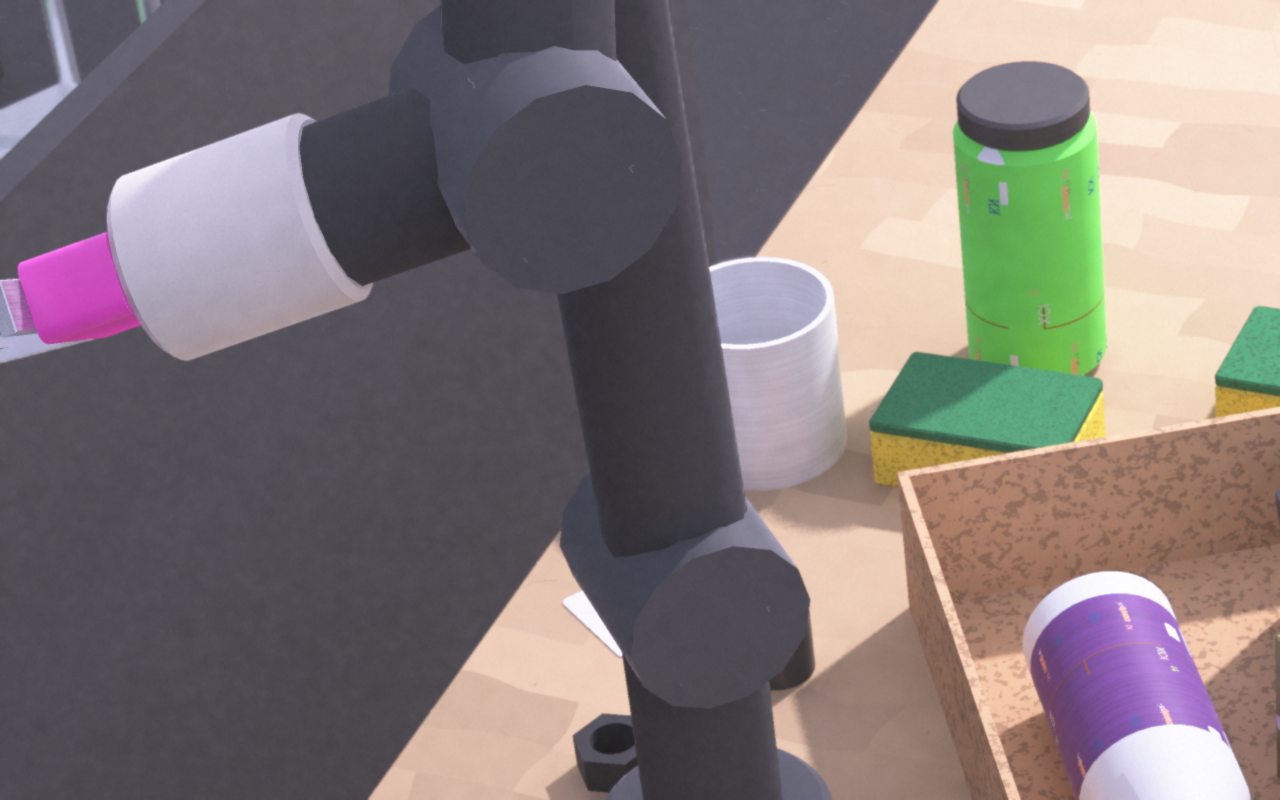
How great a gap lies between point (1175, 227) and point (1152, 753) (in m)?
0.500

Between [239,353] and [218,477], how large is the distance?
63mm

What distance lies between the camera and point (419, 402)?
2.032 metres

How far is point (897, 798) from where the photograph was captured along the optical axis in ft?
5.045

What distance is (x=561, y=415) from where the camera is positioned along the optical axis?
2.211m

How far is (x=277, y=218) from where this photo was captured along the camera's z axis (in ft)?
3.858

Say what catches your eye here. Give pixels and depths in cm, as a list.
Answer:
- jar (1030, 218): 171.1 cm
- mug (783, 372): 169.4 cm

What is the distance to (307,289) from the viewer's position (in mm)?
1187

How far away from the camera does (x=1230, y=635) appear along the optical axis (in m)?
1.597

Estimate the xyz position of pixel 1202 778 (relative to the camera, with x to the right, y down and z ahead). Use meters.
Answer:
(0.221, 0.149, 1.435)

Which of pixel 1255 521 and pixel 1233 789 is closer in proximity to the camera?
pixel 1233 789

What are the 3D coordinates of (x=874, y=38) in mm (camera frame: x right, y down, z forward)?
(243, -374, 3780)

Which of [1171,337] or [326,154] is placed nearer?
[326,154]

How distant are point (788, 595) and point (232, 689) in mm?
560

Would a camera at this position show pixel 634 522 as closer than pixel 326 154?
No

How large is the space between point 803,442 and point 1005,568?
0.439ft

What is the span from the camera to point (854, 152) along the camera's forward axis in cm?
197.6

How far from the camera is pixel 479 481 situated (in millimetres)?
2118
